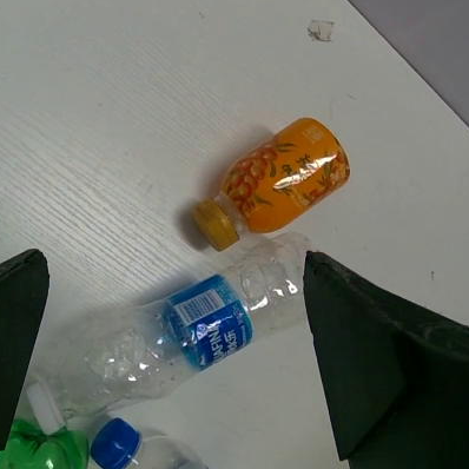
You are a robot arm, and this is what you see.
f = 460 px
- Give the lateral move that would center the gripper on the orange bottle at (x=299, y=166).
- 8.3 centimetres to the right
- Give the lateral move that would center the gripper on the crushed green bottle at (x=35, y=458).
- 8.5 centimetres to the left
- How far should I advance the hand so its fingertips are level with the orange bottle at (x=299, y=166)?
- About 15.3 centimetres
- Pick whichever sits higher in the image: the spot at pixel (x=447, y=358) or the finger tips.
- The finger tips
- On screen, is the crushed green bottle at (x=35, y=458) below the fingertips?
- Yes
